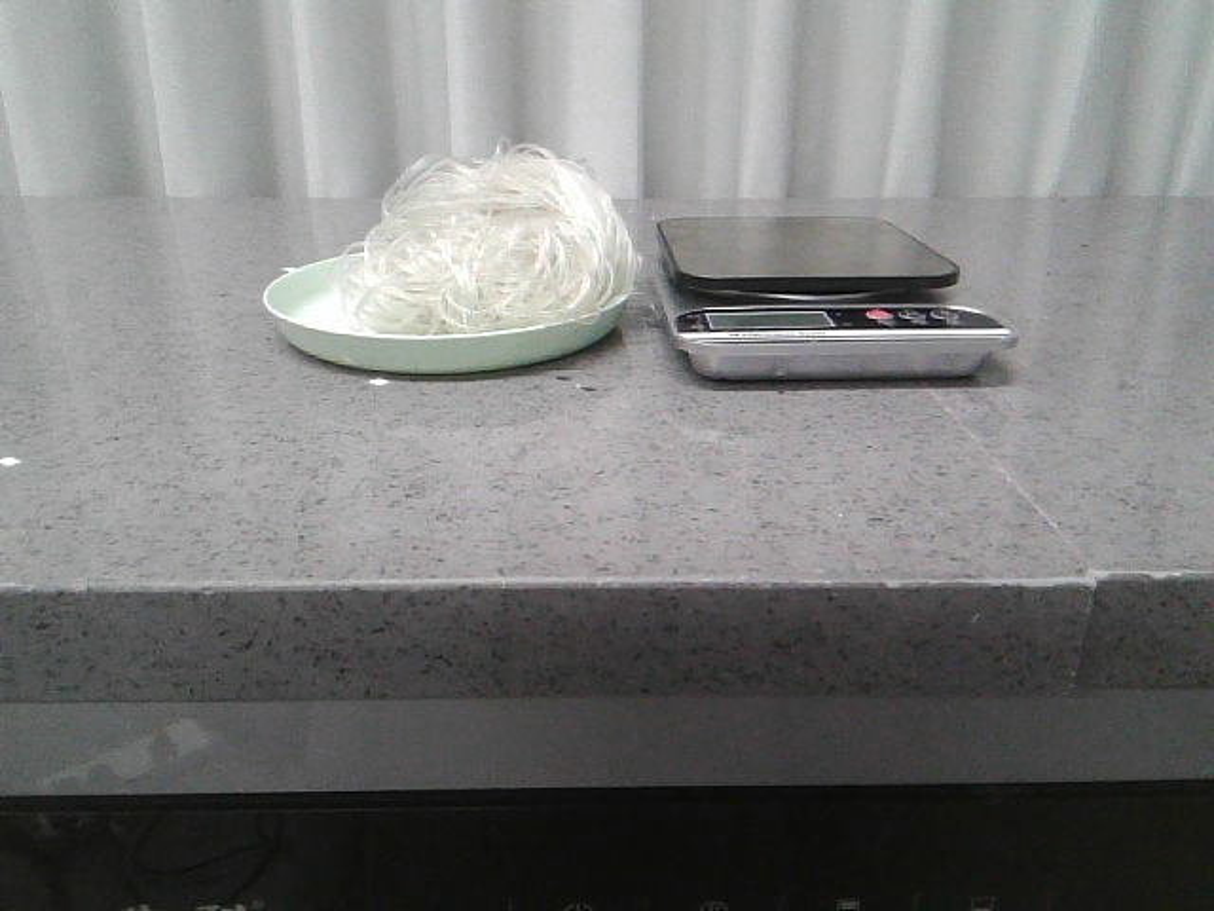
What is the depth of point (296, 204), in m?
0.936
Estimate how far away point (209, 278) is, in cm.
87.6
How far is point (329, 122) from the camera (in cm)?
82.3
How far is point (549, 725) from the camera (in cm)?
30.0
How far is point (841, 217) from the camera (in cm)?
92.3
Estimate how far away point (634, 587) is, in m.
0.261
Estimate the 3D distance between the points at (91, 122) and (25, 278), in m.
0.218
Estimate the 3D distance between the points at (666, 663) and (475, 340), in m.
0.183
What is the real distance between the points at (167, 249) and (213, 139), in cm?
16.9
